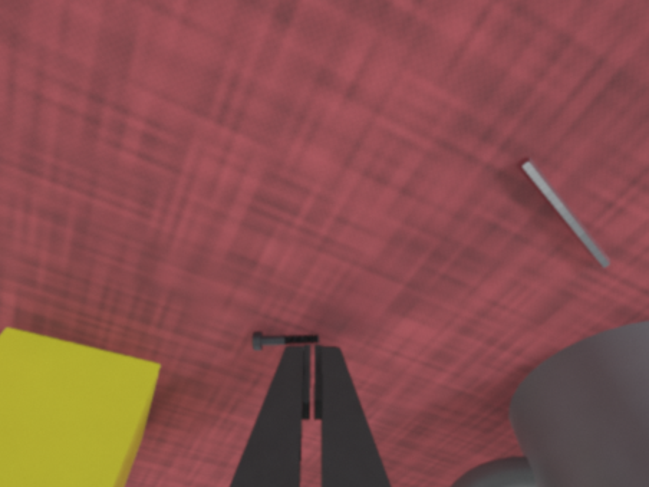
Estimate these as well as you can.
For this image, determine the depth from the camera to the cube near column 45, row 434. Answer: 0.106 m
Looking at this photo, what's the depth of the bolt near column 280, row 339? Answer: 0.124 m
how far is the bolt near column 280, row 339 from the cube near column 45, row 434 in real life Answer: 0.065 m
